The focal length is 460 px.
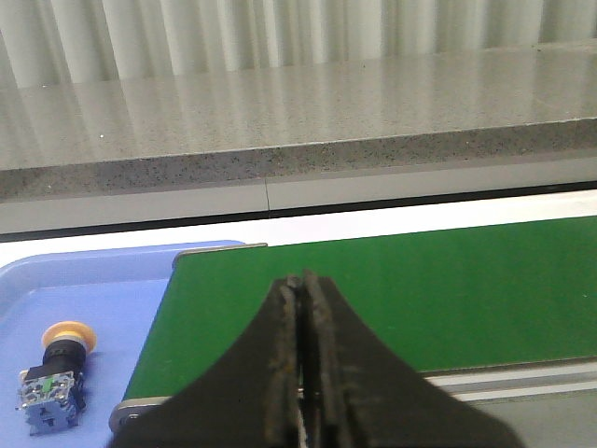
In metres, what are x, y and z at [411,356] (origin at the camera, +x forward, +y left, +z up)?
(0.259, -0.063, -0.086)

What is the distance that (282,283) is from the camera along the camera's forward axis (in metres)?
0.116

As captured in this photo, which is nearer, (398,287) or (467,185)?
(398,287)

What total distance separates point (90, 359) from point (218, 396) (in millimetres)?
359

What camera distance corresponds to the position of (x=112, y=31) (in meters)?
0.996

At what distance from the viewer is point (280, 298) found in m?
0.107

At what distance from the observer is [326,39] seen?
3.397 ft

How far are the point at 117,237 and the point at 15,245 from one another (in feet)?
0.397

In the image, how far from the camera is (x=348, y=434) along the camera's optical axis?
0.205 feet

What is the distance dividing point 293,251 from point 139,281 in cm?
18.7

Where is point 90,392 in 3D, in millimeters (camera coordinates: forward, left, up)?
(342, 155, -140)

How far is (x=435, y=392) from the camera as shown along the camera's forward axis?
67mm

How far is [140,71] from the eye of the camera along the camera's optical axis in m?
1.034

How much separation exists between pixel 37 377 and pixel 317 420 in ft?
1.039

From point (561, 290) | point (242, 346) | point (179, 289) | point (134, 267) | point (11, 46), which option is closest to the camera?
point (242, 346)

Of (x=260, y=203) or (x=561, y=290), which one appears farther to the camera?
(x=260, y=203)

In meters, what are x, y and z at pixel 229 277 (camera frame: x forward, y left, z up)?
(0.344, 0.052, -0.056)

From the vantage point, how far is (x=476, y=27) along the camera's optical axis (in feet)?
3.439

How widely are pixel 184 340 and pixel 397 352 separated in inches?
5.15

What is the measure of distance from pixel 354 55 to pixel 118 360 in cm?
87.0

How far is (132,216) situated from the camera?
571mm

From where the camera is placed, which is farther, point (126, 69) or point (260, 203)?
point (126, 69)

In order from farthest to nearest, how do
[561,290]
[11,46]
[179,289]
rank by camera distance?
[11,46] → [179,289] → [561,290]
